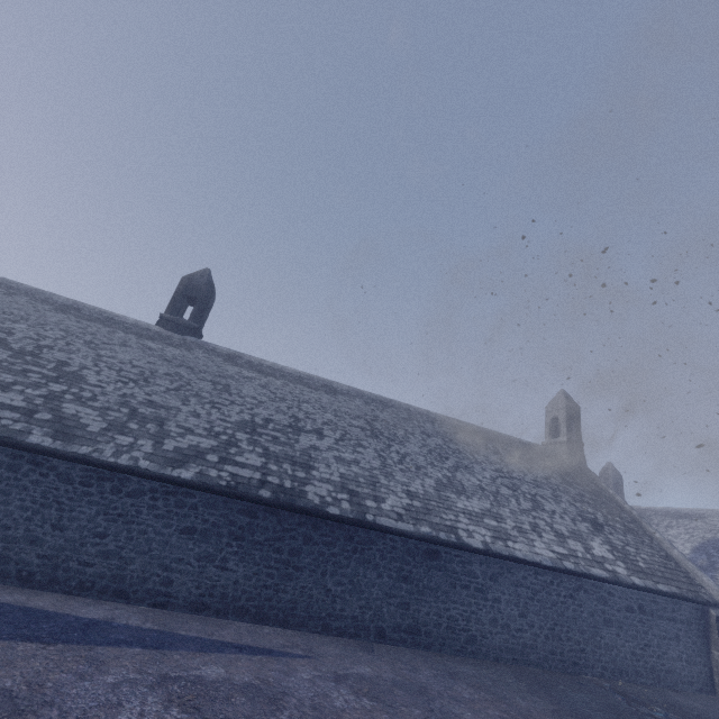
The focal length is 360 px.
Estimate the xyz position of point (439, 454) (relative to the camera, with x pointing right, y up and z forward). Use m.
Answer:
(3.55, -4.20, 15.90)

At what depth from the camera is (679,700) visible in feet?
35.9

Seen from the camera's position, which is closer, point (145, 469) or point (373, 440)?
point (145, 469)

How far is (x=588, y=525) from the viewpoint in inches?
597

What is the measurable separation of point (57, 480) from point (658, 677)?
63.2 ft

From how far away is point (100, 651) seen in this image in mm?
6090

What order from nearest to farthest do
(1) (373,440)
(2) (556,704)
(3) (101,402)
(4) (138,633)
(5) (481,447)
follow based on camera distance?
(4) (138,633)
(2) (556,704)
(3) (101,402)
(1) (373,440)
(5) (481,447)

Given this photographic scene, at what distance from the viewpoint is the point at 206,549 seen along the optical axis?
9273 mm

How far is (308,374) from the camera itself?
1844 cm

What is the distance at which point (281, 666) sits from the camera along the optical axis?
7059 millimetres

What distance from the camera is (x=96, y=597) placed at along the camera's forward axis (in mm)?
8320

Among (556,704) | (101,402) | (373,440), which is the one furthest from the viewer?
(373,440)

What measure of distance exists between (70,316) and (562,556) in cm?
2138

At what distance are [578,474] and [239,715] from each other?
65.0 ft

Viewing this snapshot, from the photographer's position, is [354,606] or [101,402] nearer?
[354,606]

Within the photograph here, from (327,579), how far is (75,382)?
32.2 ft

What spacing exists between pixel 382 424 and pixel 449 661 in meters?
8.79

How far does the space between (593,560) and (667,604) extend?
3101 millimetres

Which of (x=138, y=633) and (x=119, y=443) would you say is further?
(x=119, y=443)

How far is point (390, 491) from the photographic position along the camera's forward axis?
40.3 feet

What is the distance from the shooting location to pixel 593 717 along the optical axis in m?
8.12

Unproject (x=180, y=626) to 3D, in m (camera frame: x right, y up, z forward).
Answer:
(-3.93, -5.85, 7.88)

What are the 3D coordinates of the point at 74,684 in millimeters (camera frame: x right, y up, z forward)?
(-3992, -4559, 5039)
